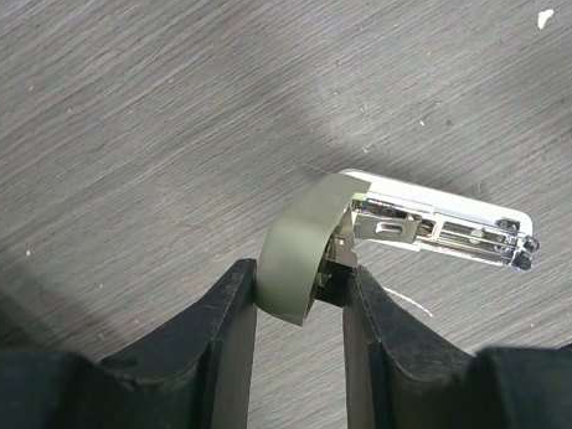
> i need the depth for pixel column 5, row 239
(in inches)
About 11.3 in.
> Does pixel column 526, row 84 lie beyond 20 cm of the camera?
Yes.
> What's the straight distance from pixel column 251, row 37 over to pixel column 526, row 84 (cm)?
About 15.1 cm.
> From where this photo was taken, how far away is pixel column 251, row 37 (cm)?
About 25.5 cm.
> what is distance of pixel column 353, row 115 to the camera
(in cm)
About 26.6 cm.
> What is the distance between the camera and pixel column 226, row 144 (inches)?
About 10.6 in.
